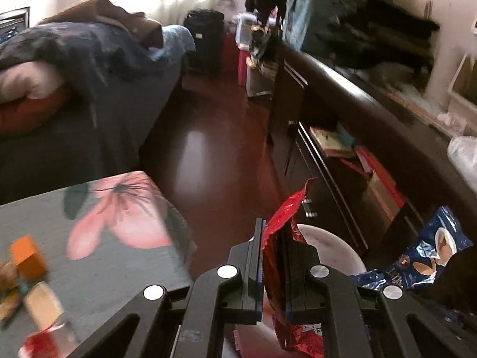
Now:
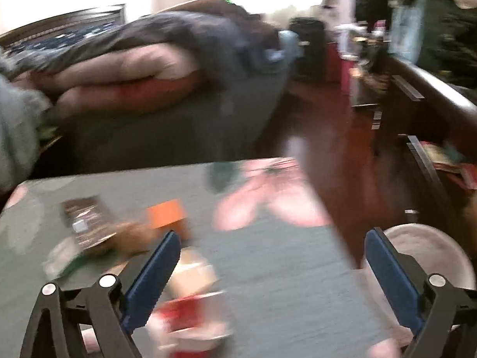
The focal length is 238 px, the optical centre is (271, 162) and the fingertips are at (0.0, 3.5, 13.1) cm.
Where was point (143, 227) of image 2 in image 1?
[8, 266]
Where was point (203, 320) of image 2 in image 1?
[56, 352]
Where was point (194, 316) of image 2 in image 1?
[49, 348]
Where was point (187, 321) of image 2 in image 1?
[45, 352]
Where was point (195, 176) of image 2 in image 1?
[54, 203]
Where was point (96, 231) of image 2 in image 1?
out of view
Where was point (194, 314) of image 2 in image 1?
[49, 346]
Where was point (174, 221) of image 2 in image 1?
[26, 258]
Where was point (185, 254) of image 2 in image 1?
[39, 289]
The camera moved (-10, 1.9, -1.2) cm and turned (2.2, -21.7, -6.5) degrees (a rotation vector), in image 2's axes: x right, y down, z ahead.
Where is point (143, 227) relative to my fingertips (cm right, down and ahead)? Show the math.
In image 1: (8, 266)
Lens distortion: too large to triangulate
Depth by eye ≈ 20.8 cm
Right of the camera ≈ -12.9 cm
Down from the camera ≈ 6.5 cm
From the fingertips = (right, down, depth) - fingertips = (-12.9, 6.5, 20.8) - (0.0, 3.5, 13.1) = (-12.9, 3.0, 7.7) cm
Between the fingers? no
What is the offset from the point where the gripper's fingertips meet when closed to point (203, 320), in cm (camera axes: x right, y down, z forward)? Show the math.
In image 1: (56, 352)
Lens distortion: too large to triangulate
Depth by eye ≈ 15.9 cm
Right of the camera ≈ -5.6 cm
Down from the camera ≈ 13.1 cm
From the fingertips = (right, down, depth) - fingertips = (-5.6, 13.1, 15.9) - (0.0, 3.5, 13.1) = (-5.6, 9.6, 2.8) cm
Between the fingers? no
